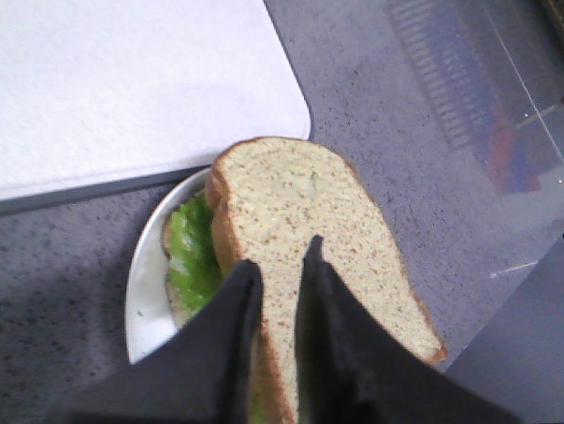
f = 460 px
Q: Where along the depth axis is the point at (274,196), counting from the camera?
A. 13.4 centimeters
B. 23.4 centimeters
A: B. 23.4 centimeters
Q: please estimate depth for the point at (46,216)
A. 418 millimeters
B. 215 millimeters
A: B. 215 millimeters
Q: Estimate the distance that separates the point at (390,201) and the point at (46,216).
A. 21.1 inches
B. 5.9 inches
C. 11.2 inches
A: C. 11.2 inches
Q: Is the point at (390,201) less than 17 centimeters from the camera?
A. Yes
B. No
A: B. No
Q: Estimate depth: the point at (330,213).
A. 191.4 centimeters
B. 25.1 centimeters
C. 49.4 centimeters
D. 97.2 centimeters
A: B. 25.1 centimeters
